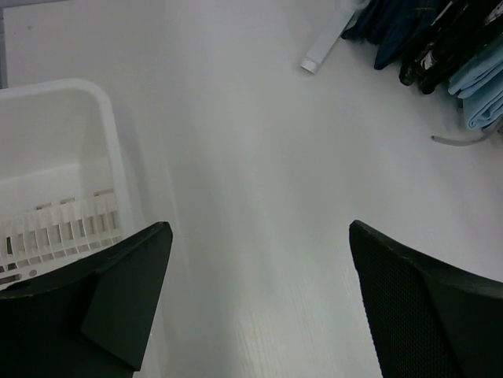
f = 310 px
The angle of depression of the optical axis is 74 deg.
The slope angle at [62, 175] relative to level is 4 deg.
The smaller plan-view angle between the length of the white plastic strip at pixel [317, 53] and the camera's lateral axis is 58 deg.
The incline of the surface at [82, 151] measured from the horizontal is 82 deg.
